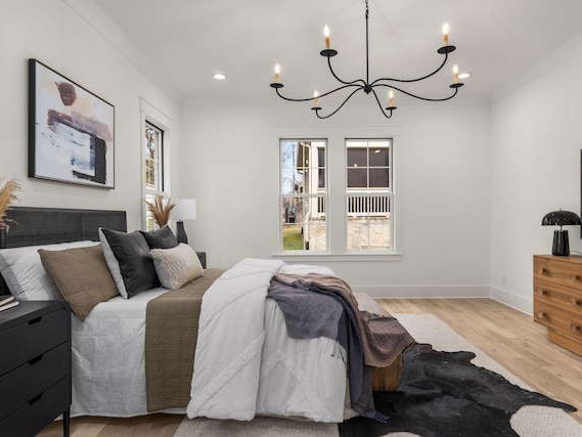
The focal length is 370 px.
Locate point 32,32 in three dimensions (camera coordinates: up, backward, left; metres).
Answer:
(1.16, -2.37, 1.62)

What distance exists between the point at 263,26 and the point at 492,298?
4485 mm

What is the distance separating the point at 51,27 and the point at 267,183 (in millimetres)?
3077

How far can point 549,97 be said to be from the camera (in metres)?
3.86

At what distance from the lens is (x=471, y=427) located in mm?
1969

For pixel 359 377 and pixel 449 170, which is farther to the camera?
pixel 449 170

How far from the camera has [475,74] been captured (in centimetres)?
431

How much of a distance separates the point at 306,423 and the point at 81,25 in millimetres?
3213

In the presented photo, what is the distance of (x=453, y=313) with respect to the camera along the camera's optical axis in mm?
4312

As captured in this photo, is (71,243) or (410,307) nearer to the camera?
(71,243)

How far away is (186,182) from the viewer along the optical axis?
5.25 metres

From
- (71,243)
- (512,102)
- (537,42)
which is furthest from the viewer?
(512,102)

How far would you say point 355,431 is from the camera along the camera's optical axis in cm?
196

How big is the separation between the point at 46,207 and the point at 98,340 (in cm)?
101

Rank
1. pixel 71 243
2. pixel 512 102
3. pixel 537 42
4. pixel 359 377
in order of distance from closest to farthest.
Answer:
pixel 359 377, pixel 71 243, pixel 537 42, pixel 512 102

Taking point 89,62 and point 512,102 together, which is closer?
point 89,62

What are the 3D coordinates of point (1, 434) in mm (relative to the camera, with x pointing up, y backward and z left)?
(-816, -1434, 1093)

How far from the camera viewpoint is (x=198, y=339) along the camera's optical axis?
6.68ft

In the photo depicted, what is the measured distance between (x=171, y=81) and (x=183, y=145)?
0.95 meters

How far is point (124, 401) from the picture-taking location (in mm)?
2085

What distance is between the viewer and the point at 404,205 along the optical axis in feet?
17.1

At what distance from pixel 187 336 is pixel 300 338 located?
24.7 inches

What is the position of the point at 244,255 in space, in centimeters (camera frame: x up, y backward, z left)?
(-52, -524, 64)
